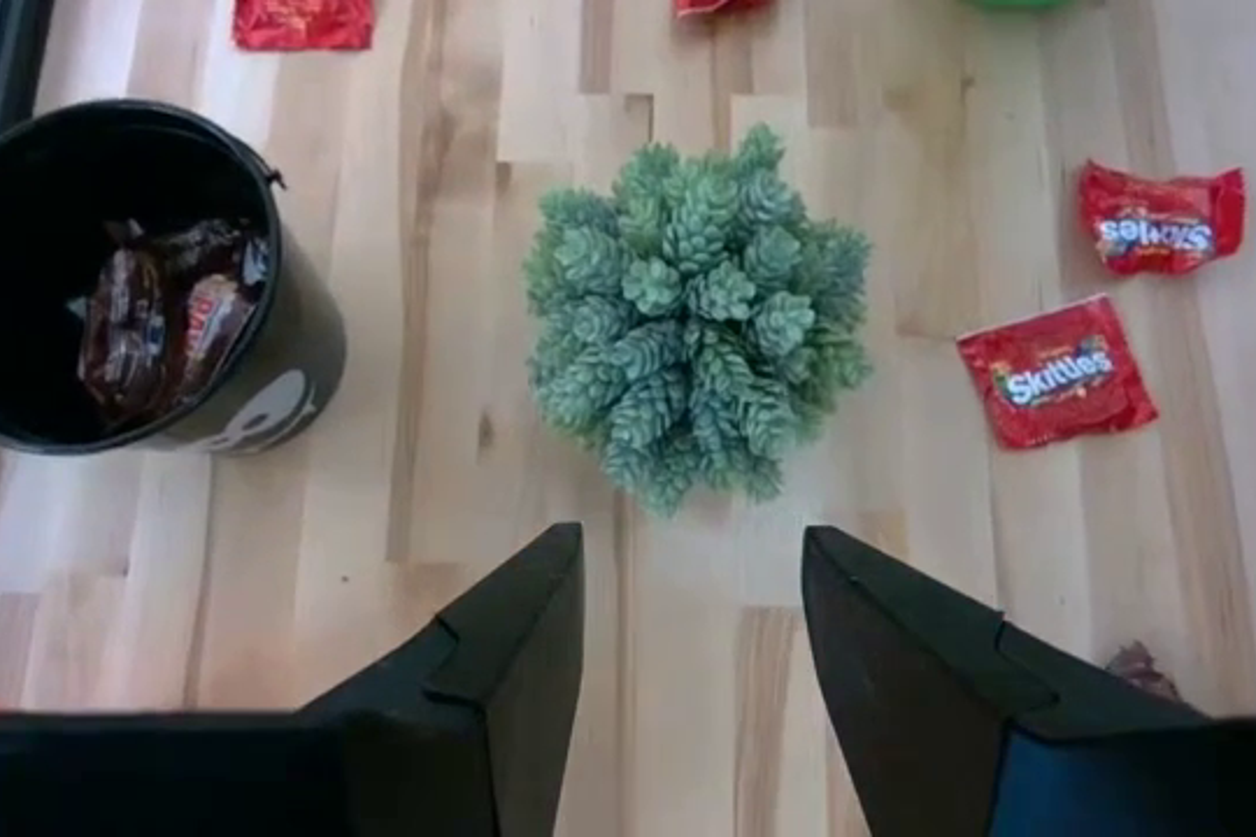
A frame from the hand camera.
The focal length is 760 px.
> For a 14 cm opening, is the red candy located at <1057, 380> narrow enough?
yep
